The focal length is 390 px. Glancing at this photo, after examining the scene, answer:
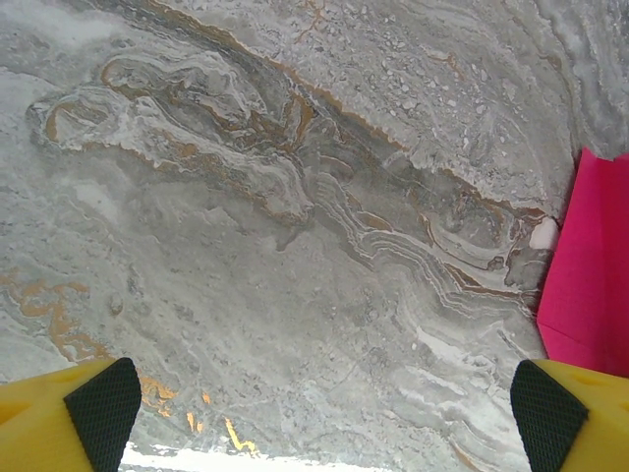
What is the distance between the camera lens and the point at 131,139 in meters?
0.141

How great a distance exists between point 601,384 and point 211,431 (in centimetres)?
12.6

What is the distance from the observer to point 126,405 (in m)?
0.089

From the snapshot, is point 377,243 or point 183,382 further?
point 377,243

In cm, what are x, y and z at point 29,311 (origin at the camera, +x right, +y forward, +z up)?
(-9.8, 13.0, -2.5)

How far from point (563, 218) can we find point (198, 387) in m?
0.189

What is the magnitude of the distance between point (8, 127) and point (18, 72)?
2.0 cm

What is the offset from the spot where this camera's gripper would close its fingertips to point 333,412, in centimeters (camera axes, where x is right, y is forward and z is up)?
(0.5, 6.5, -3.7)

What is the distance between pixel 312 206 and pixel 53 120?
9.8 cm

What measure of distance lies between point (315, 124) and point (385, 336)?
94 millimetres

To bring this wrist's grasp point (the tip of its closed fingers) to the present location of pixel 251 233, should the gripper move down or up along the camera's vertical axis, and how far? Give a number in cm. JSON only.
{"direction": "up", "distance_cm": 3.6}

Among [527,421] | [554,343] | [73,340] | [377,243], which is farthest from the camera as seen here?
[554,343]

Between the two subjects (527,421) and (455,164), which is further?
(455,164)

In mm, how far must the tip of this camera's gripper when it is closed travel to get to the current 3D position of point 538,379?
48

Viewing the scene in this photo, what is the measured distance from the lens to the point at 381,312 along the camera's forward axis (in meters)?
0.165

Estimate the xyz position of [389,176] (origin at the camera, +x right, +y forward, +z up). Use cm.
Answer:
(3.1, 16.9, 2.6)

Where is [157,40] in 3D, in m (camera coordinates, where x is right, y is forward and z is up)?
(-0.061, 0.144, 0.074)

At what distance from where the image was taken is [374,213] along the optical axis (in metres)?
0.166

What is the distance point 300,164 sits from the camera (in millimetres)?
158

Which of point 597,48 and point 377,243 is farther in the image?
point 597,48

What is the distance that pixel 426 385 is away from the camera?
169 mm

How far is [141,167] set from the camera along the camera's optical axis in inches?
5.55

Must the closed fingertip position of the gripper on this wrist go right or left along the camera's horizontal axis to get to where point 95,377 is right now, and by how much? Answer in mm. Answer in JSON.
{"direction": "left", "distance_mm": 47}

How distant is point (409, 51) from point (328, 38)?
1.51 inches

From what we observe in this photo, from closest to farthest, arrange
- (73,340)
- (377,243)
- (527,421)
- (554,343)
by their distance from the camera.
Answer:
1. (527,421)
2. (73,340)
3. (377,243)
4. (554,343)

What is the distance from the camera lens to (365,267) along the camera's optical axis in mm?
164

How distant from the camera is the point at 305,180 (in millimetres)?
158
